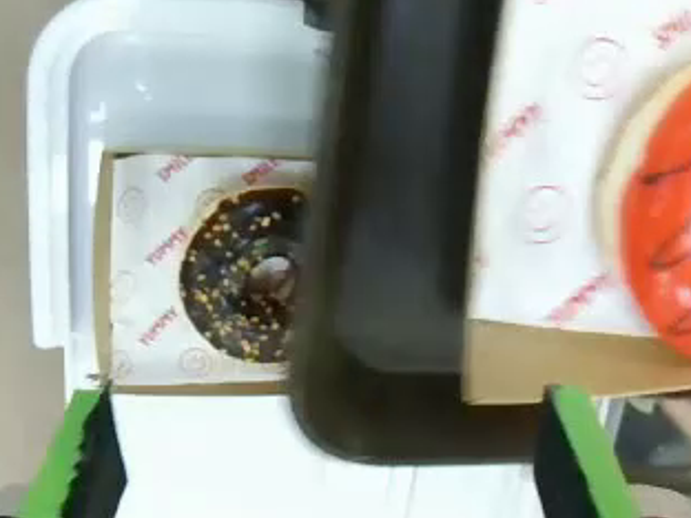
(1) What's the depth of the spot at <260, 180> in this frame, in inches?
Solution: Looks like 15 inches.
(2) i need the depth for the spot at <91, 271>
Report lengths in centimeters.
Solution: Close to 39 centimeters.
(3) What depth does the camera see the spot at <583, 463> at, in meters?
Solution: Close to 0.12 meters.
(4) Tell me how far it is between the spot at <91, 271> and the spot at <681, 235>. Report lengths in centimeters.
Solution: They're about 28 centimeters apart.
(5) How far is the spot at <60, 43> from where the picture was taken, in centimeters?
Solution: Its depth is about 34 centimeters.
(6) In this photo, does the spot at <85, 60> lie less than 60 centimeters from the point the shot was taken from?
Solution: yes
